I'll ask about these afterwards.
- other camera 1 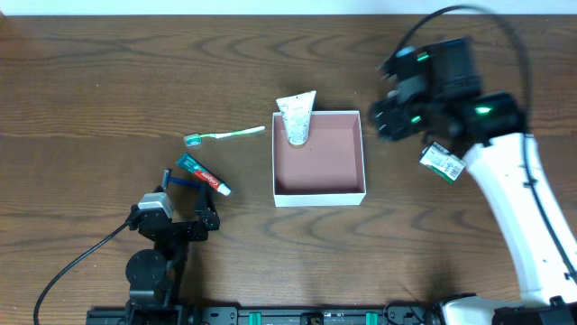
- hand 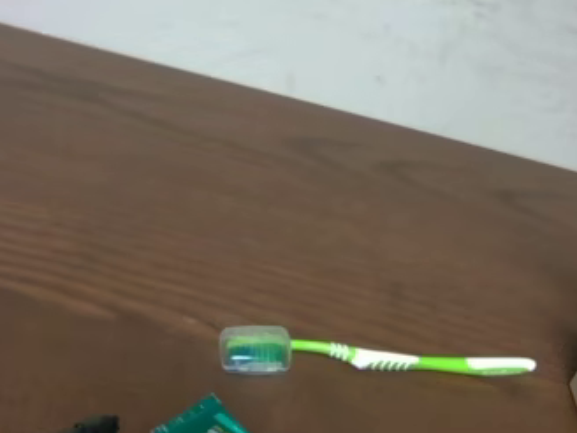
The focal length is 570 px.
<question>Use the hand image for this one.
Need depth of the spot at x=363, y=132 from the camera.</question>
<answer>It's 0.582 m away.</answer>
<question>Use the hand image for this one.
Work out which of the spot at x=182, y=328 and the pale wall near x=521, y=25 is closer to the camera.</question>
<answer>The spot at x=182, y=328, by the look of it.</answer>
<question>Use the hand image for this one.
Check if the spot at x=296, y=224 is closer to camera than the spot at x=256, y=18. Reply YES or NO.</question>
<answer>YES</answer>
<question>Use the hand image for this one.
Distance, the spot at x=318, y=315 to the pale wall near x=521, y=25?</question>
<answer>approx 0.370 m</answer>
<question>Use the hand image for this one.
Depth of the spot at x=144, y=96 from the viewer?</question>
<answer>Somewhere near 0.556 m.</answer>
